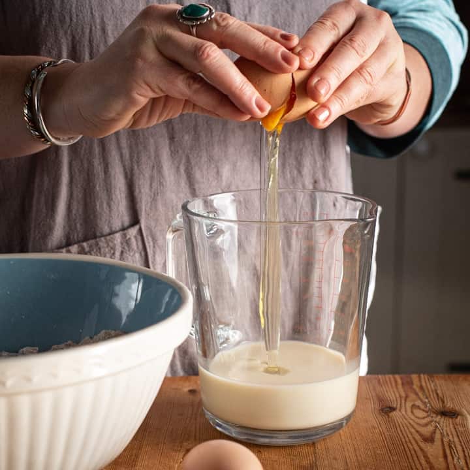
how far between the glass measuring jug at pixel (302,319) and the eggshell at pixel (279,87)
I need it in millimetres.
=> approx 161 millimetres
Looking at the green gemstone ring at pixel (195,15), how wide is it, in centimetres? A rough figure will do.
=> Just about 3 centimetres.
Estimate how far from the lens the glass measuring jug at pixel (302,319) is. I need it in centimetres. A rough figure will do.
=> Roughly 81 centimetres from the viewpoint.
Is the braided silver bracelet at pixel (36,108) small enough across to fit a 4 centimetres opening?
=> No.
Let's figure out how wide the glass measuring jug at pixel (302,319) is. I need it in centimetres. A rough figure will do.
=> My estimate is 12 centimetres.
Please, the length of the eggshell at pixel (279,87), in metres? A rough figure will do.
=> About 0.06 metres.
